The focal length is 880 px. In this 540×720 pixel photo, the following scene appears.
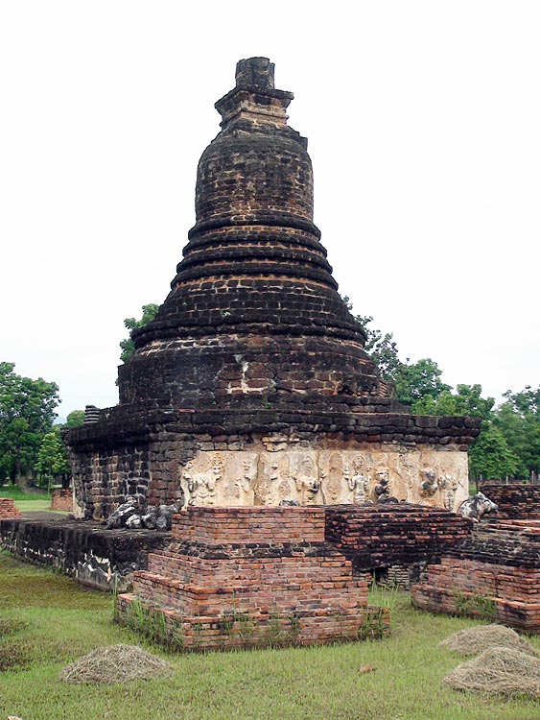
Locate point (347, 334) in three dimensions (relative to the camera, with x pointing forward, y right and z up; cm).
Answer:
(1791, 158, 52)

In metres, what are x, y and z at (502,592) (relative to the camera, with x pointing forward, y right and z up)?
(10.07, 2.66, -2.66)

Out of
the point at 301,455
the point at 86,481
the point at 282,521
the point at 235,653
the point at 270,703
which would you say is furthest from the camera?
the point at 86,481

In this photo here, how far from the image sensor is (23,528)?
17859mm

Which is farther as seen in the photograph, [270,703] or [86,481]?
[86,481]

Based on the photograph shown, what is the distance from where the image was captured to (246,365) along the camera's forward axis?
652 inches

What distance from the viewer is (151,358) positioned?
1734cm

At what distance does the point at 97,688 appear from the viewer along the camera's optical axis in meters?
7.14

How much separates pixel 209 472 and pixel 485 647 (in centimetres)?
742

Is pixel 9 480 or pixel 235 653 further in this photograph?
pixel 9 480

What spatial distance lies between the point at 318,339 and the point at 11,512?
38.1 ft

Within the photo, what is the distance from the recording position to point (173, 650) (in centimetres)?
845

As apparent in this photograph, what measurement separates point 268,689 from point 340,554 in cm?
266

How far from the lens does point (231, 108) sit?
19703mm

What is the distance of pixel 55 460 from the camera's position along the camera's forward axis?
5084 centimetres

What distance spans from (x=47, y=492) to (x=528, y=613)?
52806mm

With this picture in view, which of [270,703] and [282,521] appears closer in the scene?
[270,703]

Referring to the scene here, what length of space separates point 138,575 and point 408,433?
24.7ft

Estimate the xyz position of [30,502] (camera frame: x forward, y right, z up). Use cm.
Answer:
(4681, -1276, -758)

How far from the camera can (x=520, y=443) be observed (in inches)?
1927

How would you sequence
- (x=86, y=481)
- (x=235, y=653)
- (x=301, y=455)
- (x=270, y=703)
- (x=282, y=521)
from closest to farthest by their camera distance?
(x=270, y=703)
(x=235, y=653)
(x=282, y=521)
(x=301, y=455)
(x=86, y=481)

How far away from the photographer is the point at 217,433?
15.1m

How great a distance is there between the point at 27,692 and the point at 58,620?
114 inches
